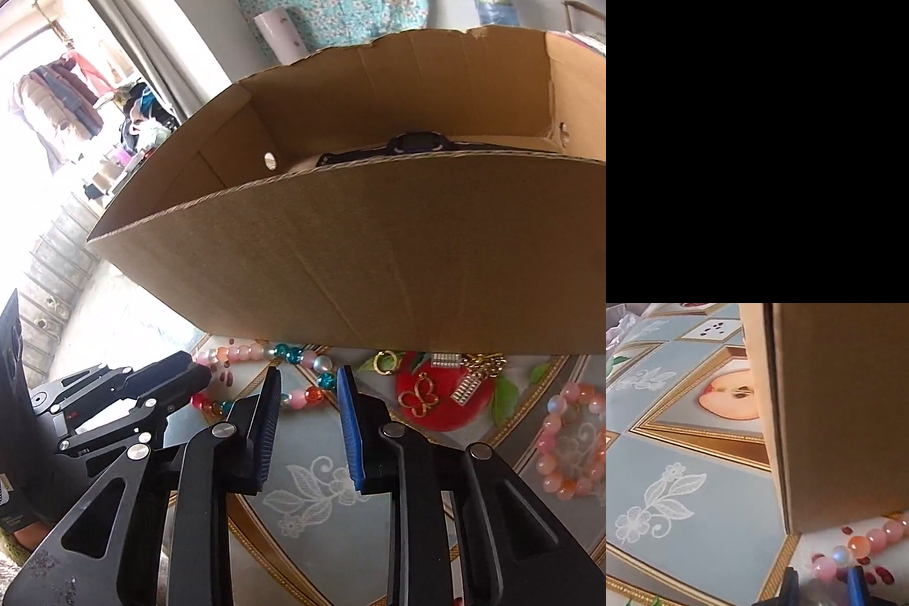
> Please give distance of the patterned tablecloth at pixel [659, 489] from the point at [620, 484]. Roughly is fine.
29 millimeters.
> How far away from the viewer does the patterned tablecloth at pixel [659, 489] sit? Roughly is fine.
170 millimeters.
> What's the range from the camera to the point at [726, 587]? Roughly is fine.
125 millimeters.
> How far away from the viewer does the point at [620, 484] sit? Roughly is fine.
176 millimeters.
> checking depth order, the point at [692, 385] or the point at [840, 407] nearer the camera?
The point at [840, 407].
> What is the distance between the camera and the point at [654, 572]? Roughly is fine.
134 millimeters.
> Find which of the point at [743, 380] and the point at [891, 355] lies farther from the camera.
The point at [743, 380].
